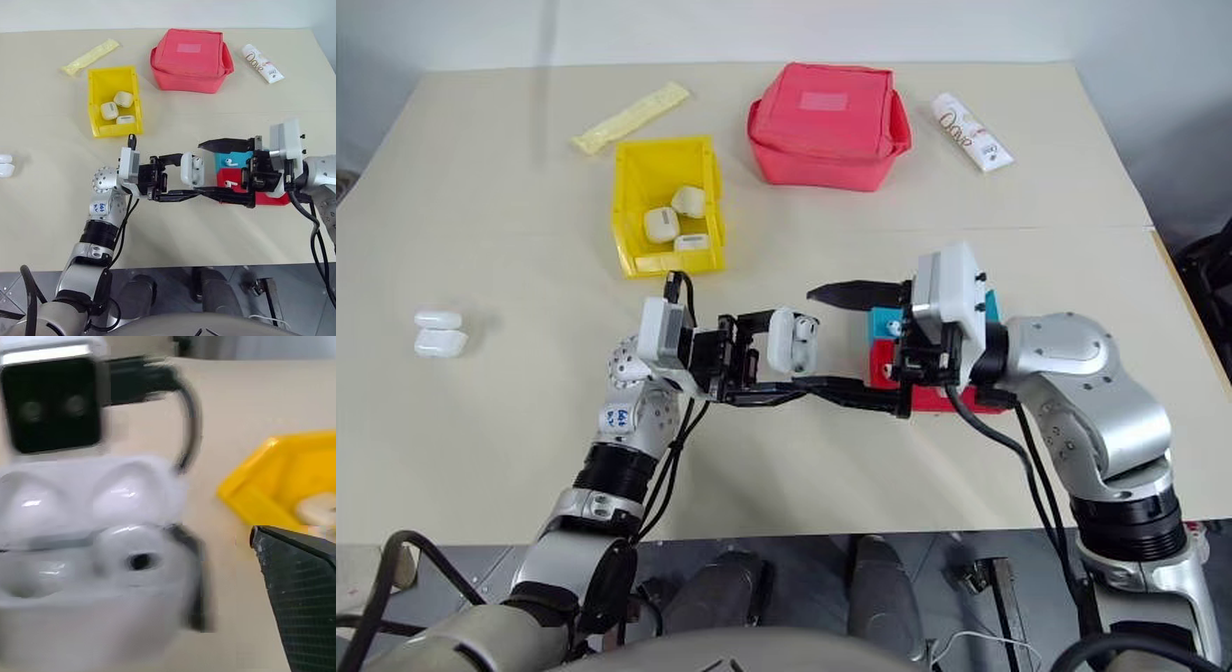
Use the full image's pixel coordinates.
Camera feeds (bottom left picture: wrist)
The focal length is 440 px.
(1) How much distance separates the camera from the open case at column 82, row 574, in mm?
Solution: 104 mm
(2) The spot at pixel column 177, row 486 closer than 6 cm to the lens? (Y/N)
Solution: N
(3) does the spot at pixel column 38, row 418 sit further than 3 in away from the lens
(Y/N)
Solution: Y
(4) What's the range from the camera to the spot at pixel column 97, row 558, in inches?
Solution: 4.2 in
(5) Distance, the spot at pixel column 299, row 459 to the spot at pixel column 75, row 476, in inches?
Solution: 12.5 in
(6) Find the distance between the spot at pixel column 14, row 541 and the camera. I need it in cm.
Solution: 10.7 cm
